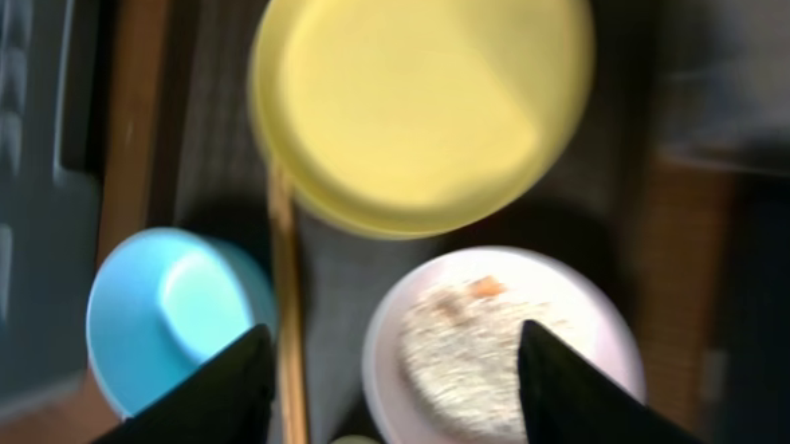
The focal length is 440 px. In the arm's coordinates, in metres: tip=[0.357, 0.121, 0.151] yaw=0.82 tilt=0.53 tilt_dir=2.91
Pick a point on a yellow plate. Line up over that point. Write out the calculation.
Yellow plate: pixel (423, 57)
Going straight down, the gripper lands at: (463, 273)
Error right in the image ~ -0.024 m
Error up in the image ~ 0.123 m
Image right, in the arm's axes = (cos(yaw), sin(yaw)) = (cos(0.82), sin(0.82)) = (0.682, 0.731)
Image up, in the arm's axes = (-sin(yaw), cos(yaw)) = (-0.731, 0.682)
Move = error right * image right + error up * image up = -0.024 * (0.682, 0.731) + 0.123 * (-0.731, 0.682) = (-0.106, 0.066) m
New position = tip + move = (0.357, 0.121) + (-0.106, 0.066) = (0.251, 0.187) m
Distance to move = sqrt((-0.106)**2 + 0.066**2) = 0.125 m
Lined up already (within 0.02 m)? 0.125 >= 0.02, so no
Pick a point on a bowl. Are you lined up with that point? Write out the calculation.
Bowl: pixel (515, 264)
Going straight down, the gripper lands at: (463, 273)
Error right in the image ~ 0.028 m
Error up in the image ~ 0.005 m
Image right, in the arm's axes = (cos(yaw), sin(yaw)) = (cos(0.82), sin(0.82)) = (0.682, 0.731)
Image up, in the arm's axes = (-sin(yaw), cos(yaw)) = (-0.731, 0.682)
Move = error right * image right + error up * image up = 0.028 * (0.682, 0.731) + 0.005 * (-0.731, 0.682) = (0.015, 0.024) m
New position = tip + move = (0.357, 0.121) + (0.015, 0.024) = (0.372, 0.145) m
Distance to move = sqrt(0.015**2 + 0.024**2) = 0.028 m
Lined up (within 0.02 m)? 0.028 >= 0.02, so no
